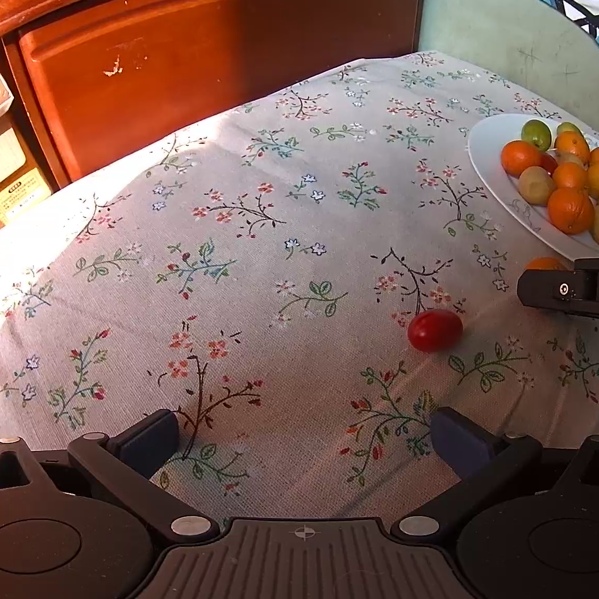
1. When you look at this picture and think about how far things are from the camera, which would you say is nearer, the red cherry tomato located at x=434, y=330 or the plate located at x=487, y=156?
The red cherry tomato is in front.
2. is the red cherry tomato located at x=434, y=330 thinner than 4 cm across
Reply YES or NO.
YES.
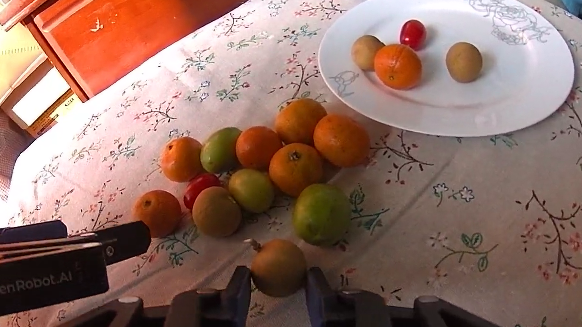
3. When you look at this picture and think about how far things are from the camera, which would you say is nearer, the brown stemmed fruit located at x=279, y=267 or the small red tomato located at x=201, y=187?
The brown stemmed fruit is in front.
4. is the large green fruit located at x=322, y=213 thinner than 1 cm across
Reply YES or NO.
NO.
